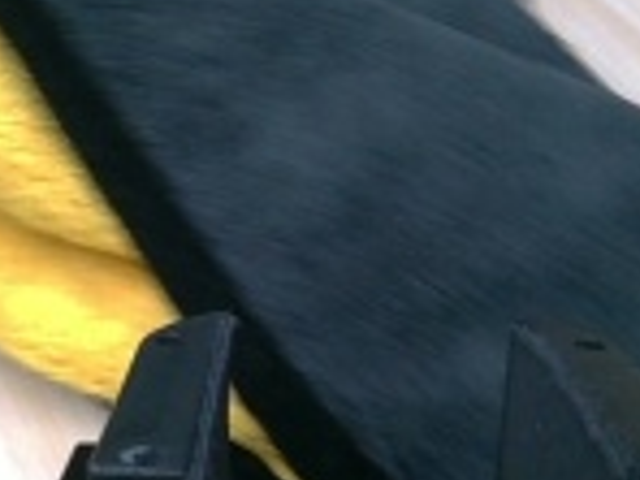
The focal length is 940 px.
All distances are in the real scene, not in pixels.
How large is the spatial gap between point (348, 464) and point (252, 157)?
50 millimetres

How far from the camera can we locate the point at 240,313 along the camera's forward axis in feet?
0.421

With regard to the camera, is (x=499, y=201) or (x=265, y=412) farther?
(x=499, y=201)

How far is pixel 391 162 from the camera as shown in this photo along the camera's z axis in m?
0.150

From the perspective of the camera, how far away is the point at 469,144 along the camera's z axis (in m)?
0.151

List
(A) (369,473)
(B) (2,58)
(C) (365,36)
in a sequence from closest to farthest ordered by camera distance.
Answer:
1. (A) (369,473)
2. (B) (2,58)
3. (C) (365,36)

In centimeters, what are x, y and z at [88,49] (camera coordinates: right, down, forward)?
(-3.4, -2.8, 14.0)

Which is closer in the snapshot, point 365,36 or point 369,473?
point 369,473

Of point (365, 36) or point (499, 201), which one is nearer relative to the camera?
point (499, 201)

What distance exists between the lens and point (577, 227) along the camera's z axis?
5.78 inches

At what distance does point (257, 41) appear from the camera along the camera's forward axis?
155 millimetres

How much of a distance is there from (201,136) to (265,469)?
5.0 cm

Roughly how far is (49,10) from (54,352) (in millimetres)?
54

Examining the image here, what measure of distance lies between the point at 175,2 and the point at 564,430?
0.100 meters

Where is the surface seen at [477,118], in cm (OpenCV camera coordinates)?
(2.5, -1.9, 15.6)

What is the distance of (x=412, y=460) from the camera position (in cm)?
11.8

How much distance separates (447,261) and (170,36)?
5.5 cm

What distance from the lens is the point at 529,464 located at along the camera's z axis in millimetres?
89

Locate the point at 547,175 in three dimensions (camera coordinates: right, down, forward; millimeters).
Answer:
(35, -10, 150)

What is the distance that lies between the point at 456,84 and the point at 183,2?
47 millimetres

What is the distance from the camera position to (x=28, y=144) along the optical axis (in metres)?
0.132

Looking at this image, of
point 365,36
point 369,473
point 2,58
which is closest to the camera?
point 369,473

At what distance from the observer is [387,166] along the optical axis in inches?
5.86
